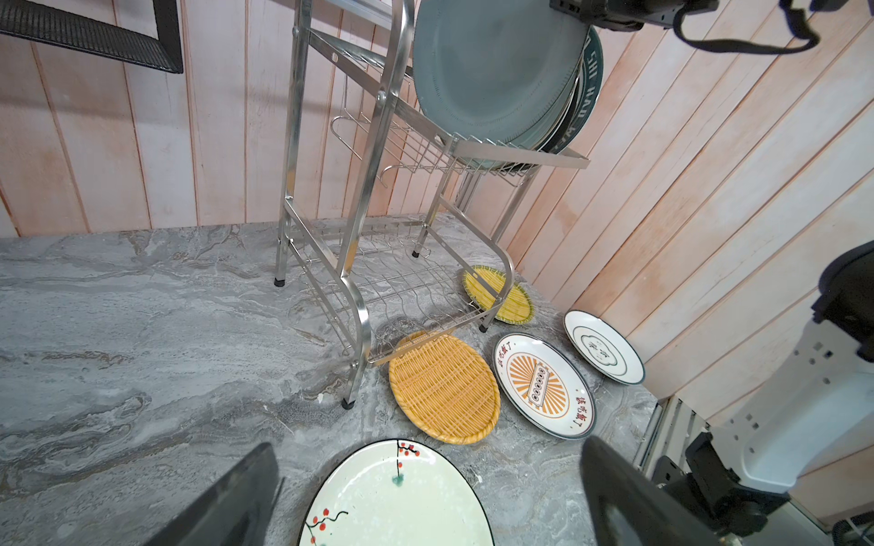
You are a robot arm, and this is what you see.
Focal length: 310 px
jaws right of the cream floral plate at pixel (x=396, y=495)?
Yes
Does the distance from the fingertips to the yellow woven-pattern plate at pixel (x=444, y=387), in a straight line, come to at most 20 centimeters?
No
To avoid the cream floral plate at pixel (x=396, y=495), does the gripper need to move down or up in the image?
up
